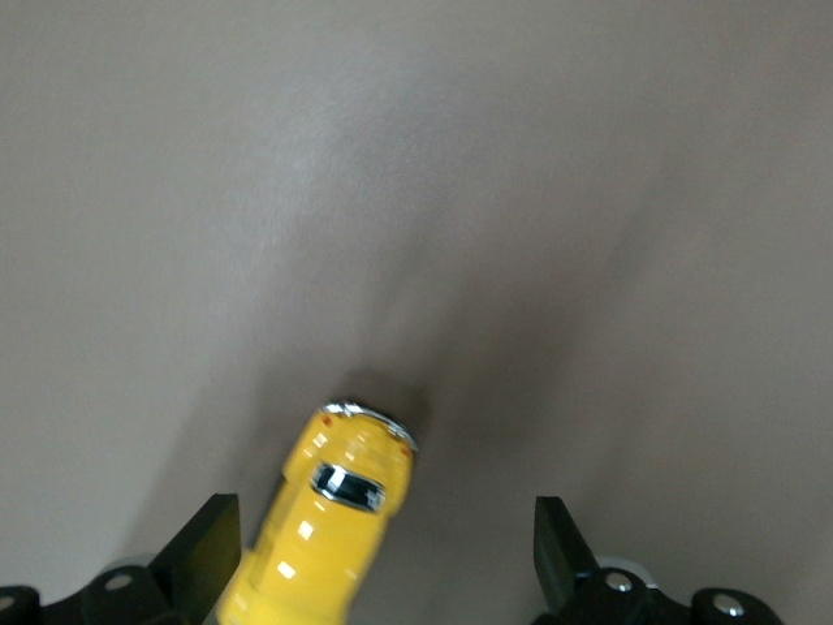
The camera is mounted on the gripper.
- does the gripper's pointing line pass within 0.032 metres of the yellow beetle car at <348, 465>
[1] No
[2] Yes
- 2
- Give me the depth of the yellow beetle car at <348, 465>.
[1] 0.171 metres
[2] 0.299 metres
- 1
